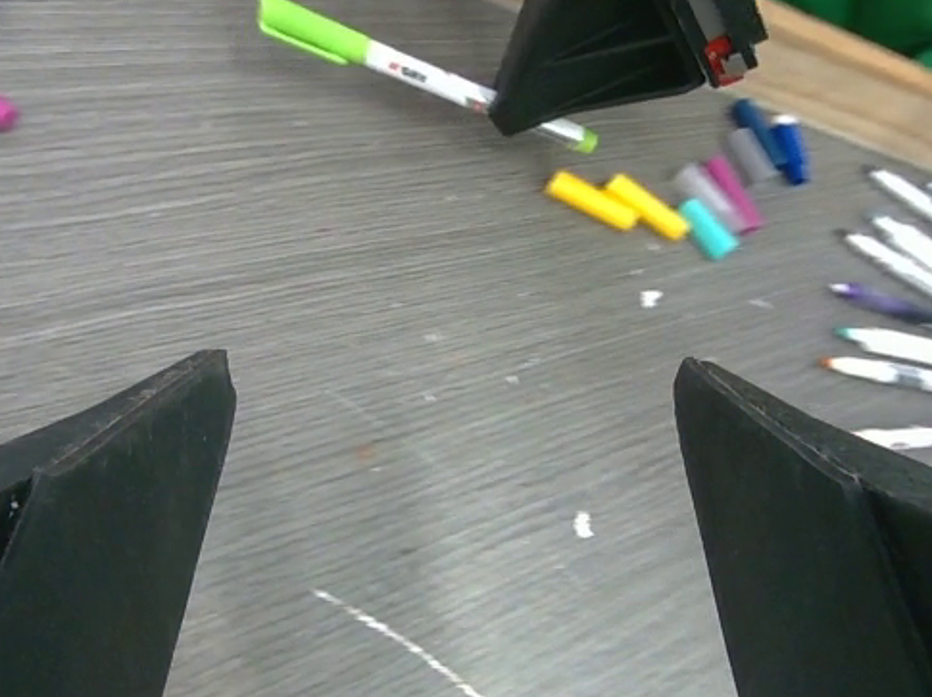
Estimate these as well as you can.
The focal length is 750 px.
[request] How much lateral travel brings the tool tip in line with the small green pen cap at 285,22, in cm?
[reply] left 6.1
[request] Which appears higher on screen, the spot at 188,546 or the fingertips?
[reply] the fingertips
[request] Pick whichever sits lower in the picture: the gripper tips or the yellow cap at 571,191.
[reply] the gripper tips
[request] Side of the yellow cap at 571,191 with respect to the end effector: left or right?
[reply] right
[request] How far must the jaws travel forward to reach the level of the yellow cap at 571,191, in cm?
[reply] 15.4
